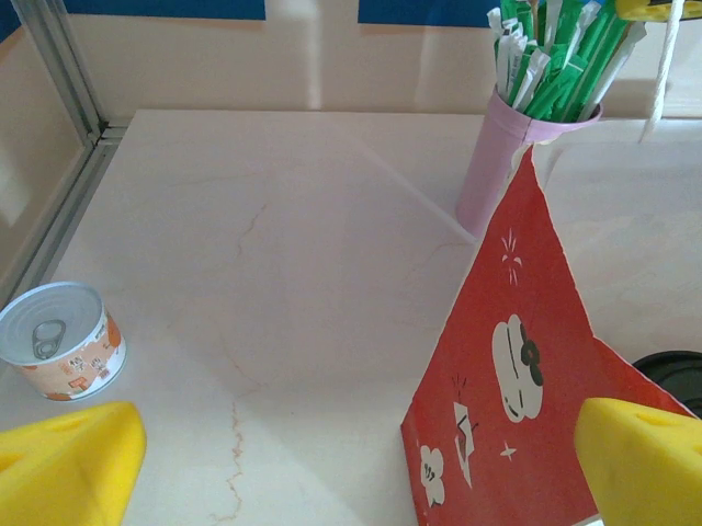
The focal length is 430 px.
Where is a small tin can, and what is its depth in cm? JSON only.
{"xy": [61, 340], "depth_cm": 31.3}
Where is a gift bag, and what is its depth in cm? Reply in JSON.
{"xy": [518, 362], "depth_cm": 14.9}
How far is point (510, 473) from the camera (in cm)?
16.1
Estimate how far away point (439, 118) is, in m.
0.671
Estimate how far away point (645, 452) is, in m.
0.073
